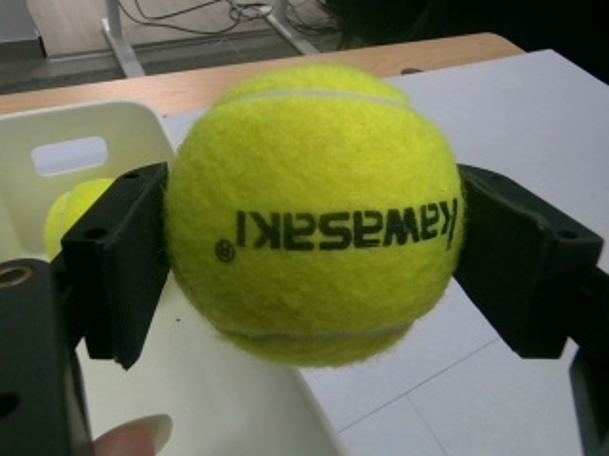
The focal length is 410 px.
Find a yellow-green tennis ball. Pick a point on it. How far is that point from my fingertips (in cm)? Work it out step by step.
Where the fingertips would meet: pixel (299, 210), depth ≈ 10.8 cm
Yellow-green tennis ball: pixel (313, 223), depth ≈ 6.3 cm
Ahead = object depth - fingertip depth = 6.3 - 10.8 = -4.5 cm
Right of the fingertips ≈ 0.0 cm
Down from the fingertips ≈ 0.4 cm
Distance = √(ahead² + right² + down²) = √((-4.5)² + 0.0² + 0.4²) = 4.5 cm
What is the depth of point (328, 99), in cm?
6.8
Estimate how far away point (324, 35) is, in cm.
203.8
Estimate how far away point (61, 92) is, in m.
0.419
